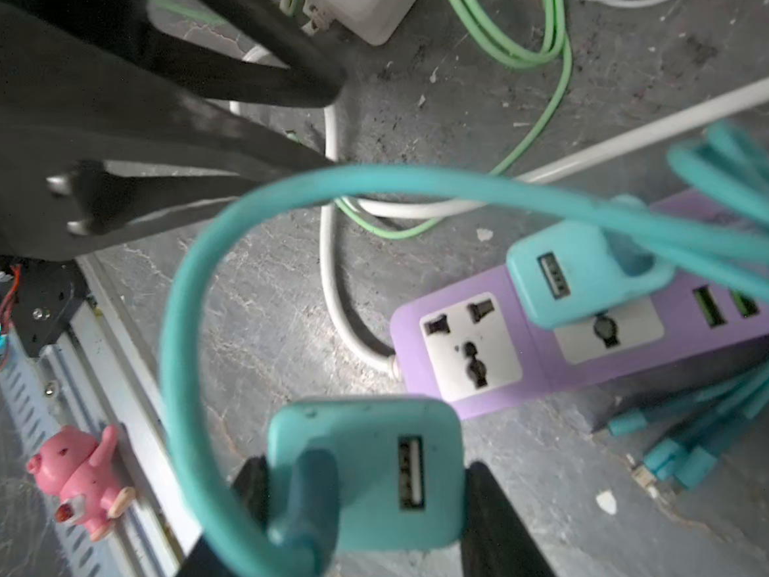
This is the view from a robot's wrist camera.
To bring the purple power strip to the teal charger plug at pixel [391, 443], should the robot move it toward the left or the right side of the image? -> Left
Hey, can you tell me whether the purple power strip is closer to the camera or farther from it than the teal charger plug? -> Farther
